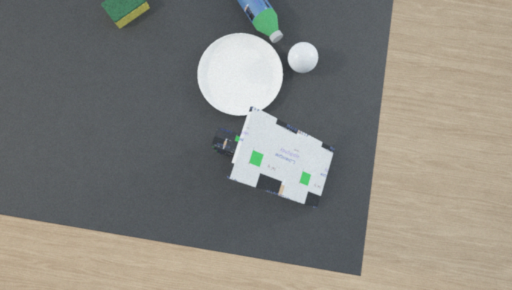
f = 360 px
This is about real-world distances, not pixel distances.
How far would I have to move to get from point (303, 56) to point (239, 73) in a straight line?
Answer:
approx. 16.2 cm
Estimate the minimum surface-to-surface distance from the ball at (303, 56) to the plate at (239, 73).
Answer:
approx. 1.8 cm
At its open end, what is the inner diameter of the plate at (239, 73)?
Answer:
approx. 19.9 cm
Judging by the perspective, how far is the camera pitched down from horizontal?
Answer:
approx. 82 deg
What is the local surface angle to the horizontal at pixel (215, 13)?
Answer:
approx. 0 deg
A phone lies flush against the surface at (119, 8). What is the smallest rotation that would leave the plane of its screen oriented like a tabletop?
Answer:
approx. 0 deg
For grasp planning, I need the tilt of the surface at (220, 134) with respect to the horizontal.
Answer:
approx. 0 deg
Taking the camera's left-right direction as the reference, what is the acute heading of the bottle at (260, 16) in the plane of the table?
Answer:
approx. 58 deg
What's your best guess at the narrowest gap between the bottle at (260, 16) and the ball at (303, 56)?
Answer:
approx. 3.8 cm
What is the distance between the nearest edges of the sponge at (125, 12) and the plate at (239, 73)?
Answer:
approx. 18.8 cm
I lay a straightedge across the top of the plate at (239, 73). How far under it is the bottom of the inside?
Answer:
approx. 1.7 cm
